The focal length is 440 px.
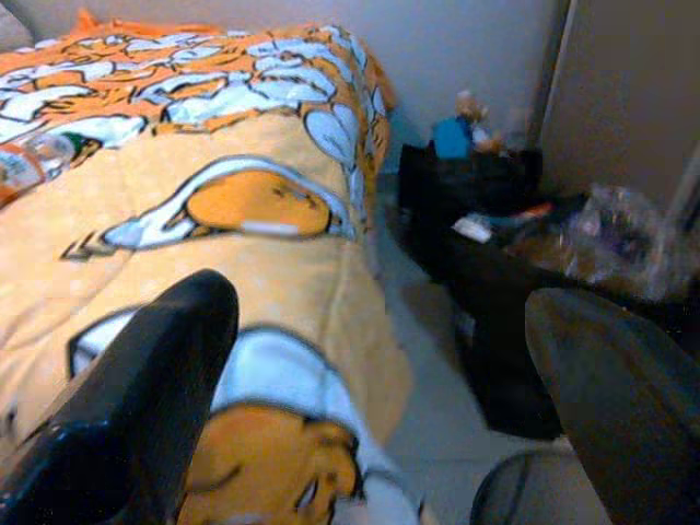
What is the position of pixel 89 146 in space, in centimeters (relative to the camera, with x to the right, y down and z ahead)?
(-31.9, -13.8, 54.7)

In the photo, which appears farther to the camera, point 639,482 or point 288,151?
point 288,151

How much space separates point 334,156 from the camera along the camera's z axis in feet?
1.92

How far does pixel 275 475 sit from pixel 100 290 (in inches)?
7.09

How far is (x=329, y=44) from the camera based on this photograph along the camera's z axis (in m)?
1.05

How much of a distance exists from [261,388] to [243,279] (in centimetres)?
8.5

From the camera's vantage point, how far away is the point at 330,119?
0.67 meters

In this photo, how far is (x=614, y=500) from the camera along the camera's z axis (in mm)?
75

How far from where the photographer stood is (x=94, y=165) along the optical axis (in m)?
0.49

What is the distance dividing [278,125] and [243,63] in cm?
37.3

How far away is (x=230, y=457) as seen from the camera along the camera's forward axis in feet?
0.94

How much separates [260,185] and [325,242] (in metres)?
0.09

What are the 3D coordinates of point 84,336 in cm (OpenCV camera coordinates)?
(-17.3, 5.1, 29.2)

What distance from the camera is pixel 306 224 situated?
0.42 m

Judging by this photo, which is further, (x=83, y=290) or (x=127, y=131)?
(x=127, y=131)

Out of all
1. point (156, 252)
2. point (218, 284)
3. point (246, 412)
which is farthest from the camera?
point (156, 252)

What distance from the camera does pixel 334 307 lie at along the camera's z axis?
0.38 meters

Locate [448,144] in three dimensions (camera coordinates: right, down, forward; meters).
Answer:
(0.283, -0.320, 1.256)

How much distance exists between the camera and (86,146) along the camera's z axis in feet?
1.79

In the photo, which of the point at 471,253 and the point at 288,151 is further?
the point at 471,253

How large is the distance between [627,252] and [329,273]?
0.66 meters

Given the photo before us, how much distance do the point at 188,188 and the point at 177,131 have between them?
16.1 cm

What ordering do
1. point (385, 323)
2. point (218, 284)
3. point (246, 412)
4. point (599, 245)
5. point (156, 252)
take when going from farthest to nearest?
point (599, 245)
point (385, 323)
point (156, 252)
point (246, 412)
point (218, 284)
